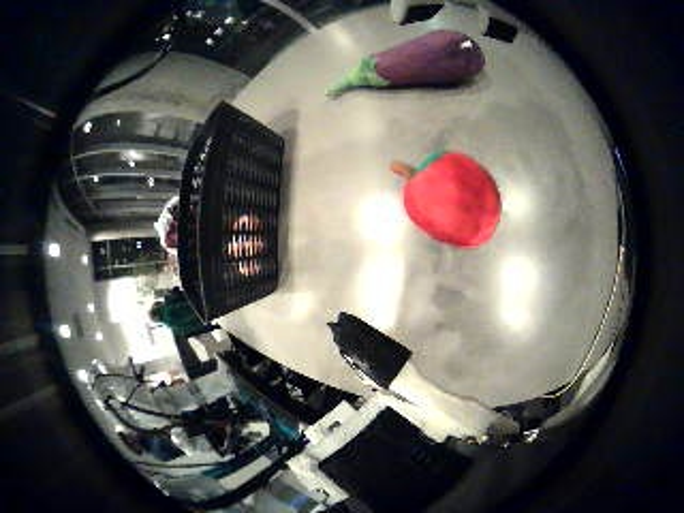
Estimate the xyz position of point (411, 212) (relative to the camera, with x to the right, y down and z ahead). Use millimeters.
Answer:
(59, -33, 123)

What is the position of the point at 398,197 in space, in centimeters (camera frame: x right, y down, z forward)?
(6.8, -6.3, 17.1)

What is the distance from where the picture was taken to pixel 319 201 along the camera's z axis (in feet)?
0.745

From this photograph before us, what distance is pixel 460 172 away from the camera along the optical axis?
0.086 m

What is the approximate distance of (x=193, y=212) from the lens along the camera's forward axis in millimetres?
367

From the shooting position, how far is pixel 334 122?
0.205 meters

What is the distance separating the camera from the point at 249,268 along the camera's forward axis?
0.232 m

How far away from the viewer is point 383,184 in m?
0.178

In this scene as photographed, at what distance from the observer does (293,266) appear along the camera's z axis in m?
0.262

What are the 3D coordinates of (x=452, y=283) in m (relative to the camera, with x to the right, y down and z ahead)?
(0.119, 0.032, 0.147)

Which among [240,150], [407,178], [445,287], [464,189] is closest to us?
[464,189]

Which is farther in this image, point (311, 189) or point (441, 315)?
point (311, 189)

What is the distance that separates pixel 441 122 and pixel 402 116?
0.161ft

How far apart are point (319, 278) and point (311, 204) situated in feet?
0.372

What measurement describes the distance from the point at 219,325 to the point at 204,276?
1.531m

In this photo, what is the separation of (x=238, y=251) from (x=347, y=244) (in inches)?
6.26

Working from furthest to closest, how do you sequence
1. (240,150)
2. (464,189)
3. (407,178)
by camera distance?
1. (240,150)
2. (407,178)
3. (464,189)

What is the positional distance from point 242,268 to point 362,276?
178 mm

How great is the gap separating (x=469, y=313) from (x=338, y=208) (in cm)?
20.3

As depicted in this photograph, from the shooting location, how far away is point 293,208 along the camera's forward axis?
25.4 cm

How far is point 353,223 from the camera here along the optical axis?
0.202 metres

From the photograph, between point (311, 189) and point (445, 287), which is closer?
point (445, 287)

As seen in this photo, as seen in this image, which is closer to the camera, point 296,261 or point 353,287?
point 353,287
